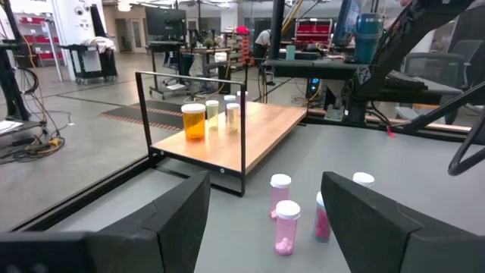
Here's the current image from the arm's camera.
The side of the image the yellowish bottle at (194, 109) must move toward to reach the pink bottle at (286, 207) is the right.
Toward the pink bottle at (286, 207), the yellowish bottle at (194, 109) must move in the image in this vertical direction: down.
the depth move for the yellowish bottle at (194, 109) to reach the pink bottle at (286, 207), relative to the camera, is closer
